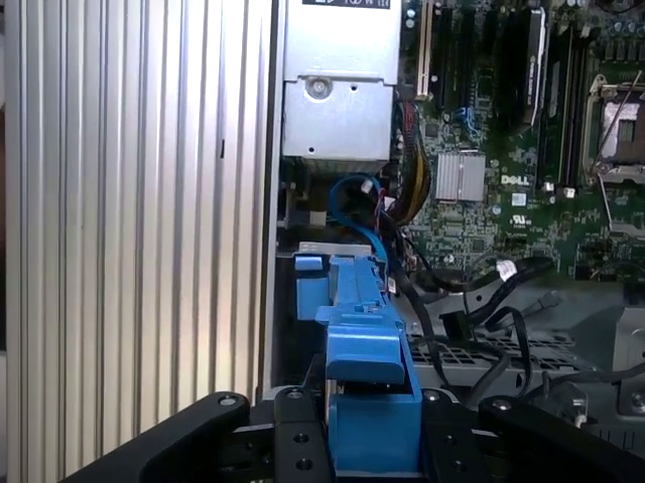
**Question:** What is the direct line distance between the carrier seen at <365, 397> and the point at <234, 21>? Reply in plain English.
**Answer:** They're about 399 millimeters apart.

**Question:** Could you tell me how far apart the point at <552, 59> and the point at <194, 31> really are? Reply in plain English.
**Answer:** Best guess: 337 millimeters.

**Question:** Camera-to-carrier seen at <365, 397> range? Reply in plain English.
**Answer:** Its depth is about 104 millimeters.

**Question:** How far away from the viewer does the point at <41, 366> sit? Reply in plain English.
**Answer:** Somewhere near 417 millimeters.

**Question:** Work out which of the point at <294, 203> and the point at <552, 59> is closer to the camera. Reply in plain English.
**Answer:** That would be the point at <294, 203>.

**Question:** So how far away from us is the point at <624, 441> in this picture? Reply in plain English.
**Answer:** Looks like 309 millimeters.

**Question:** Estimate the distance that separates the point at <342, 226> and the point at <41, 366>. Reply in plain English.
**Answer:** The distance is about 361 millimeters.

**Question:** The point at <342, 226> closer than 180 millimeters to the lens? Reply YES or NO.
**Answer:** NO.

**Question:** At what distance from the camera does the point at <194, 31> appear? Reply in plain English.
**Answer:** The point at <194, 31> sits about 389 millimeters away.

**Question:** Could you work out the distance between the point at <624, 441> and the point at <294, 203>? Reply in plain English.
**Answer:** I get 315 millimeters.

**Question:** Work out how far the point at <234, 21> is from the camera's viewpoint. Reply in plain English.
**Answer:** It's roughly 389 millimeters from the lens.

